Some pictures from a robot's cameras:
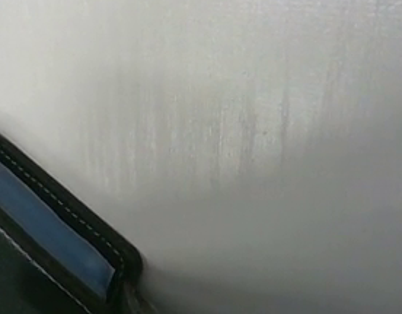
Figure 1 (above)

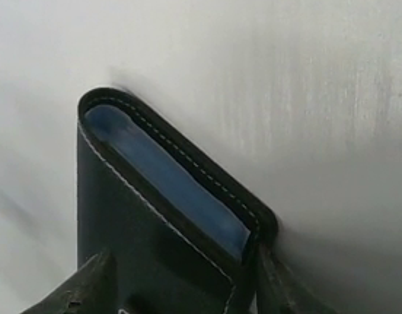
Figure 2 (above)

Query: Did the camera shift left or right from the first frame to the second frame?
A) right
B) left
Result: B
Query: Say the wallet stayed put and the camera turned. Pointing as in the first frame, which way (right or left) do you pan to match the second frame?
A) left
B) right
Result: A
